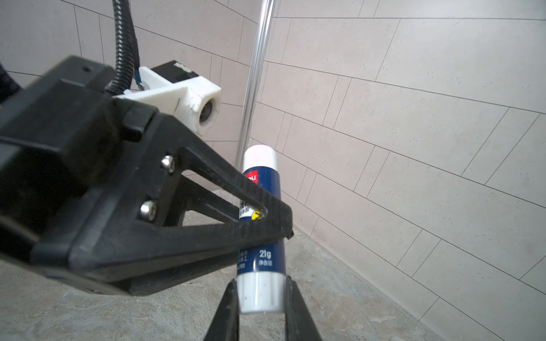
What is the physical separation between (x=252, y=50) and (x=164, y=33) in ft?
0.971

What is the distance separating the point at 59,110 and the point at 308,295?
0.510m

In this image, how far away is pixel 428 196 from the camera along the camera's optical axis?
44.7cm

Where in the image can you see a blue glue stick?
(270,183)

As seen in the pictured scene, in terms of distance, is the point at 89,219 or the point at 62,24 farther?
the point at 62,24

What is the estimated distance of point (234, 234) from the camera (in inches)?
3.41

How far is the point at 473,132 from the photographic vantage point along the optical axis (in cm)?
38.4

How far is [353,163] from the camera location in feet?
1.791

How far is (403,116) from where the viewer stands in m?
0.455

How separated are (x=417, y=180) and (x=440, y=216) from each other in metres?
0.088

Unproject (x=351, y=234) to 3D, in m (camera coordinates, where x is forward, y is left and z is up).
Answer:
(0.578, -0.268, -0.143)

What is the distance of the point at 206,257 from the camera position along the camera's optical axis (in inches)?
3.23

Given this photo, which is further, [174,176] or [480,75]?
[480,75]

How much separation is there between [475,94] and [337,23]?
1.163 feet

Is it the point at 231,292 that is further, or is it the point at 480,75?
the point at 480,75

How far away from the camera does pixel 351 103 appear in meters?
0.527

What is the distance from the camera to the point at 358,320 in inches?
17.01

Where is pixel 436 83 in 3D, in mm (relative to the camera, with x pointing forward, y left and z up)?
(408, -369, 201)
